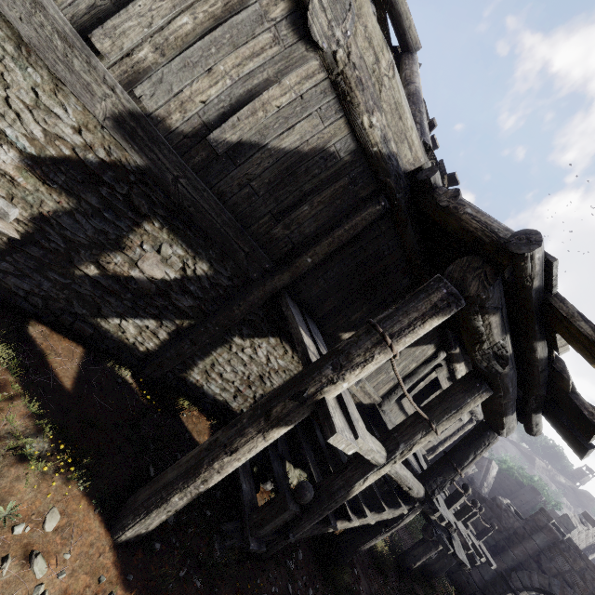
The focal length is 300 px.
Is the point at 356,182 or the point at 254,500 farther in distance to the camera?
the point at 254,500

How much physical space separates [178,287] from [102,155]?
1.82 m

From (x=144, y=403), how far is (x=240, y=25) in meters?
5.07

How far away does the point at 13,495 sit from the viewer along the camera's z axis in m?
2.69

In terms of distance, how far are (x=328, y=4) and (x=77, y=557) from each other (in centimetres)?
613

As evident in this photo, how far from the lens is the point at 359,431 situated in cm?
327

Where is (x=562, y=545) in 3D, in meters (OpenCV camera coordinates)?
(10.68, 9.97, 11.97)

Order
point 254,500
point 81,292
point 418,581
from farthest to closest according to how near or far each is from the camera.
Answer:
point 418,581, point 254,500, point 81,292

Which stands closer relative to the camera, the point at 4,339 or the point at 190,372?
the point at 4,339

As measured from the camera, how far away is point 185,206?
375 centimetres

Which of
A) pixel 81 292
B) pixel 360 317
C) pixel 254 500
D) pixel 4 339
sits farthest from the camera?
pixel 360 317

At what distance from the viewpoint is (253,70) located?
11.1ft

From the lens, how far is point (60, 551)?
8.95ft

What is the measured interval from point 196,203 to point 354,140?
7.70ft

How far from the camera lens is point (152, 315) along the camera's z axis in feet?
14.5

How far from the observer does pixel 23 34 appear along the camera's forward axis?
263 centimetres

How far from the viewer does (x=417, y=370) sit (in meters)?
7.58

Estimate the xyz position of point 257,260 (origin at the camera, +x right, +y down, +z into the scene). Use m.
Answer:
(-0.61, -0.56, 4.56)

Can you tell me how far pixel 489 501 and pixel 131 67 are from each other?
1935 centimetres

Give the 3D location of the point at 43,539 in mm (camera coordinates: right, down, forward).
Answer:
(-2289, 2180, 2678)

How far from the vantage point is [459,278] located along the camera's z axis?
331 centimetres

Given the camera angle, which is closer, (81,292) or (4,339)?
(4,339)

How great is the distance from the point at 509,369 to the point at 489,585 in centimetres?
1451
